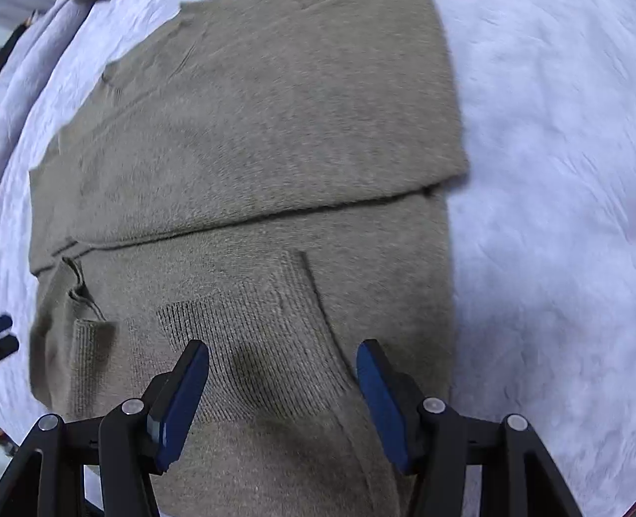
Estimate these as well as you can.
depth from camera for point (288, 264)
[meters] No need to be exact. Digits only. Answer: 0.15
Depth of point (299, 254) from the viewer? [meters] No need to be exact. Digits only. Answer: 0.15
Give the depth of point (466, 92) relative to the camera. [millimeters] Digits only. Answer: 131
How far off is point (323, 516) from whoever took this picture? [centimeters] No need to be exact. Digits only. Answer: 12
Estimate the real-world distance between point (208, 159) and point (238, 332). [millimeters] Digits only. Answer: 106
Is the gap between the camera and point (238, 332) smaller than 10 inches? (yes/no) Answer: yes
